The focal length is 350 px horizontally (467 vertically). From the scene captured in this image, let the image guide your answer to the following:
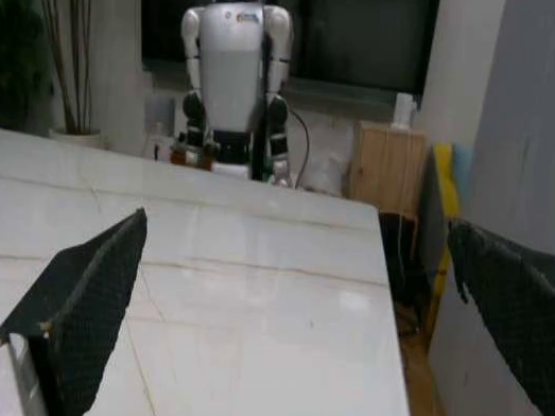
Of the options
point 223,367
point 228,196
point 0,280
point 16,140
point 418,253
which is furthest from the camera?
point 418,253

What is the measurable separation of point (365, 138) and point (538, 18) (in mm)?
1018

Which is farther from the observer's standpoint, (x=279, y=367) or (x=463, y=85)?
(x=463, y=85)

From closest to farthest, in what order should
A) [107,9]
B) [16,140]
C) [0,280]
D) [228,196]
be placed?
[0,280] → [228,196] → [16,140] → [107,9]

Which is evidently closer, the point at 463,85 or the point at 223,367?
the point at 223,367

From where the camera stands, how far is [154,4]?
2.385 metres

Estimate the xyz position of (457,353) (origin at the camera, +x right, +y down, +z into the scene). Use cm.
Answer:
(73.4, 44.6, 141.7)

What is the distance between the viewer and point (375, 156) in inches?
83.90

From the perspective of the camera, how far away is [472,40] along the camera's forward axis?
83.38 inches

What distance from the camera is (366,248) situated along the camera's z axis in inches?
26.30

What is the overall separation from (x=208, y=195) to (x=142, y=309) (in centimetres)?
40.2

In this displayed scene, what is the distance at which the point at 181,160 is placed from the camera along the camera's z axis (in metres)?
1.159

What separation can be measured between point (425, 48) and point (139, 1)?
202.4cm

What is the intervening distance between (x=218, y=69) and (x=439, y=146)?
1697 millimetres

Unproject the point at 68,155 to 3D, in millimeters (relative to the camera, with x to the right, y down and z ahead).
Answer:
(-602, -114, 951)

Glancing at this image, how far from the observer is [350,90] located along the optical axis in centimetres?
221.7

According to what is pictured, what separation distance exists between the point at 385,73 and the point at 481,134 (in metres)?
0.815

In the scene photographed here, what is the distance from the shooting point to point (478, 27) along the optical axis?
6.888 ft

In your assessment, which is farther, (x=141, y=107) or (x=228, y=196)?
(x=141, y=107)

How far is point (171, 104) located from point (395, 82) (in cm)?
139.3

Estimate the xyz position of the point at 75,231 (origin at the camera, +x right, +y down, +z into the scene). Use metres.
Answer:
(-0.348, 0.031, 0.569)

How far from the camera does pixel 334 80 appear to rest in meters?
2.215

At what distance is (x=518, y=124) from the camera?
119.0 cm
